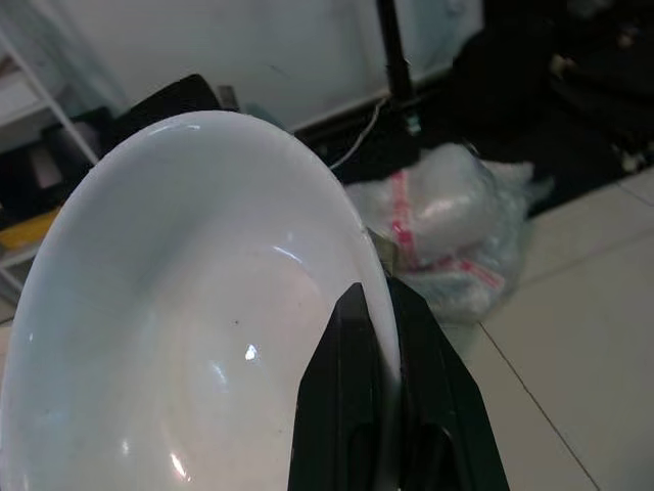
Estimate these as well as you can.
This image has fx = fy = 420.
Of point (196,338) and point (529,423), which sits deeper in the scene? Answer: Point (529,423).
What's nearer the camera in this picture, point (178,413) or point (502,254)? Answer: Point (178,413).
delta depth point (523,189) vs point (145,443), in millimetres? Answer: Roughly 965 millimetres.
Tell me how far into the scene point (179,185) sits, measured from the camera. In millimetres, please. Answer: Roughly 136 millimetres.
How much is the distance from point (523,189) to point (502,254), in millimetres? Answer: Roughly 225 millimetres.
